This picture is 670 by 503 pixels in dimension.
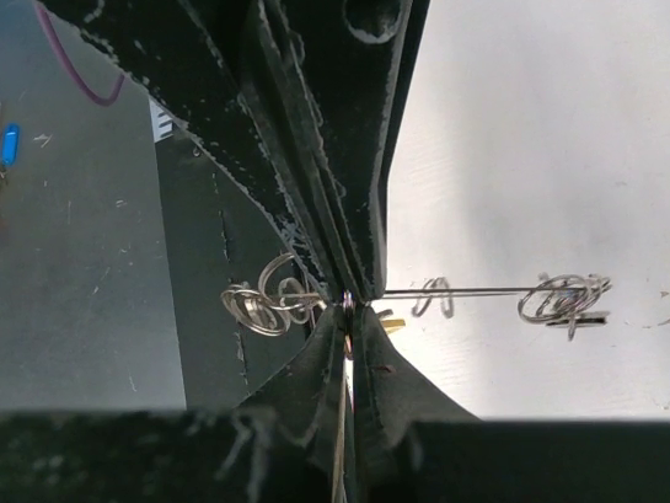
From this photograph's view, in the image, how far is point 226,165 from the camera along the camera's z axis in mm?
96

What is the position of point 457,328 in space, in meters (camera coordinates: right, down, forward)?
(0.091, 0.057, 0.388)

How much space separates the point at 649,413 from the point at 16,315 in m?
0.606

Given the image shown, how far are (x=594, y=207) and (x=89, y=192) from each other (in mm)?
480

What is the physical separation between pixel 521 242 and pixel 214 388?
0.942 ft

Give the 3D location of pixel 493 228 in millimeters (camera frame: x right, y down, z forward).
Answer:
(116, -17, 385)

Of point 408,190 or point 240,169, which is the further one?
point 408,190

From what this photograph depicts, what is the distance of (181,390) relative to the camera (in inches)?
19.12

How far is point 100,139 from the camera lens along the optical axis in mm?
561

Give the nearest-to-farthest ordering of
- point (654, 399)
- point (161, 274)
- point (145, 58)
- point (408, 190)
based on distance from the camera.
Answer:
point (145, 58) < point (654, 399) < point (408, 190) < point (161, 274)

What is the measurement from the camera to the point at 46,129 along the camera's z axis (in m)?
0.597

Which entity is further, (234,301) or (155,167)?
(155,167)

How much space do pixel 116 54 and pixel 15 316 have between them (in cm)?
61.0

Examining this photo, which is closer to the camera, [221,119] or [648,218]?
[221,119]

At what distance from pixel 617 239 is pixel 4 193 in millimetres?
628

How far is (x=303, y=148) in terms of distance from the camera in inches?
3.61

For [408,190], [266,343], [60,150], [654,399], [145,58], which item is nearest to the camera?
[145,58]

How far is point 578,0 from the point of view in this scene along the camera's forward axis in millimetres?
377

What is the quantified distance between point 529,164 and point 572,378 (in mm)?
153

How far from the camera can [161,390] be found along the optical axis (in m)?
0.495

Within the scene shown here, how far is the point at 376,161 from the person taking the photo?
3.71 inches

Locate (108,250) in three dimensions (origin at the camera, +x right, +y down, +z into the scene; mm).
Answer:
(-226, -1, 540)

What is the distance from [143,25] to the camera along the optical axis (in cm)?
7.1
